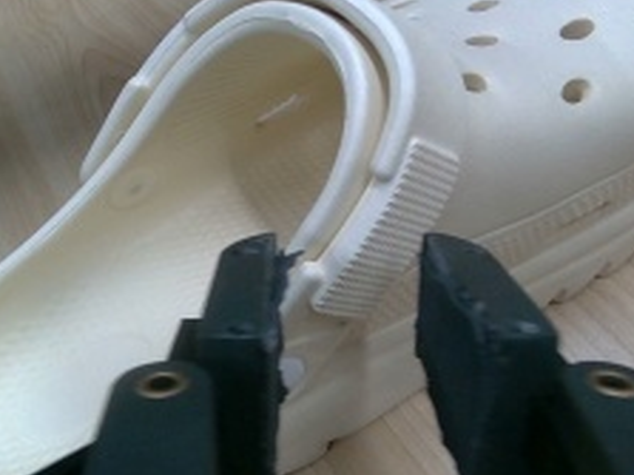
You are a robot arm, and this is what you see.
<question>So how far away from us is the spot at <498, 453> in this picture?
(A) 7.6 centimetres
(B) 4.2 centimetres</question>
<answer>A</answer>
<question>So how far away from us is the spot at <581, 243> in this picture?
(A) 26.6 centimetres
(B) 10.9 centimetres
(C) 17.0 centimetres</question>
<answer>C</answer>
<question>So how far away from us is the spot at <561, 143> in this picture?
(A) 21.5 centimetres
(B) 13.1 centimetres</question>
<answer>B</answer>
